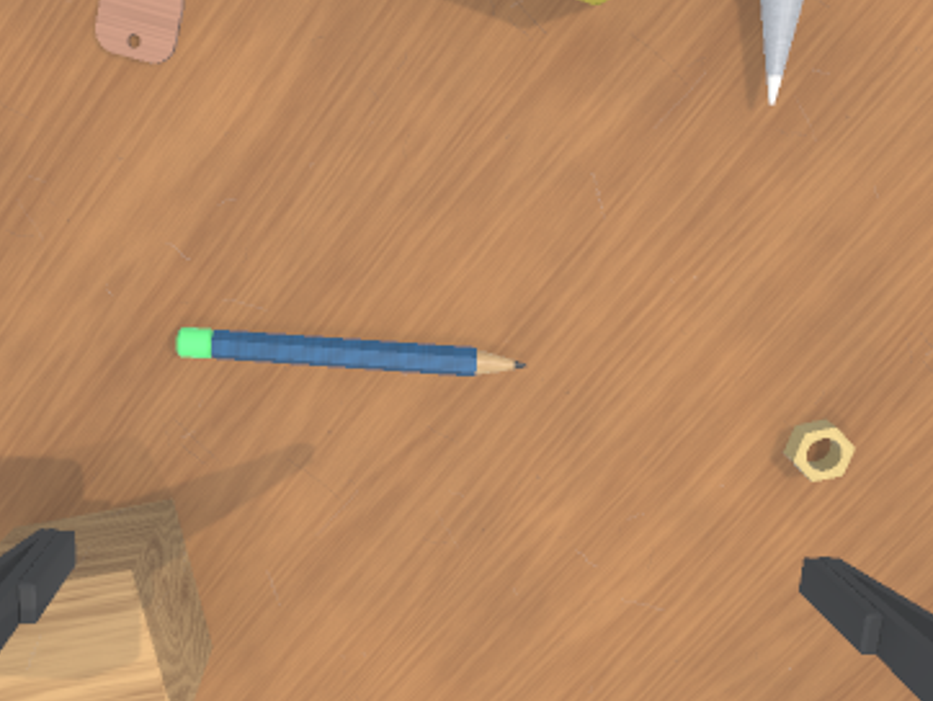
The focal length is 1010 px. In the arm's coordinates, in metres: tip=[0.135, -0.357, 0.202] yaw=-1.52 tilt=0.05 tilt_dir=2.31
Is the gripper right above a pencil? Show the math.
Pencil: pixel (338, 351)
Spot straight below the gripper: (419, 331)
Error right in the image ≈ -0.024 m
Error up in the image ≈ -0.005 m
Image right, in the arm's axes = (cos(yaw), sin(yaw)) = (cos(-1.52), sin(-1.52)) = (0.051, -0.999)
Image up, in the arm's axes = (-sin(yaw), cos(yaw)) = (0.999, 0.051)
Move = error right × image right + error up × image up = -0.024 × (0.051, -0.999) + (-0.005) × (0.999, 0.051) = (-0.006, 0.024) m
Goal = tip + move = (0.135, -0.357) + (-0.006, 0.024) = (0.129, -0.333) m
Length of the move = √((-0.006)² + 0.024²) = 0.025 m
Lined up (within 0.02 m)? 0.025 ≥ 0.02, so no
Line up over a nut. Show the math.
Nut: pixel (833, 457)
Spot straight below the gripper: (419, 331)
Error right in the image ≈ 0.130 m
Error up in the image ≈ -0.033 m
Image right, in the arm's axes = (cos(yaw), sin(yaw)) = (cos(-1.52), sin(-1.52)) = (0.051, -0.999)
Image up, in the arm's axes = (-sin(yaw), cos(yaw)) = (0.999, 0.051)
Move = error right × image right + error up × image up = 0.130 × (0.051, -0.999) + (-0.033) × (0.999, 0.051) = (-0.026, -0.132) m
Goal = tip + move = (0.135, -0.357) + (-0.026, -0.132) = (0.109, -0.489) m
Length of the move = √((-0.026)² + (-0.132)²) = 0.135 m
Lined up to begin with (within 0.02 m)? 0.135 ≥ 0.02, so no
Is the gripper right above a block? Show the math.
Block: pixel (101, 643)
Spot straight below the gripper: (419, 331)
Error right in the image ≈ -0.085 m
Error up in the image ≈ -0.082 m
Image right, in the arm's axes = (cos(yaw), sin(yaw)) = (cos(-1.52), sin(-1.52)) = (0.051, -0.999)
Image up, in the arm's axes = (-sin(yaw), cos(yaw)) = (0.999, 0.051)
Move = error right × image right + error up × image up = -0.085 × (0.051, -0.999) + (-0.082) × (0.999, 0.051) = (-0.086, 0.081) m
Goal = tip + move = (0.135, -0.357) + (-0.086, 0.081) = (0.049, -0.276) m
Length of the move = √((-0.086)² + 0.081²) = 0.118 m
Lined up (within 0.02 m)? 0.118 ≥ 0.02, so no
